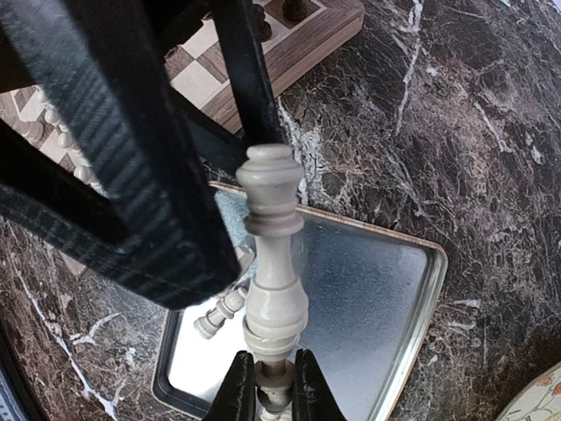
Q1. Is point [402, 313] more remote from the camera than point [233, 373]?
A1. yes

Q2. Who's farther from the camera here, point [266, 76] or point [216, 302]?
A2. point [216, 302]

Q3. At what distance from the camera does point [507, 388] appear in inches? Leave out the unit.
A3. 6.4

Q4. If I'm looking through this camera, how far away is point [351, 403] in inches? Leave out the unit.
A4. 7.1

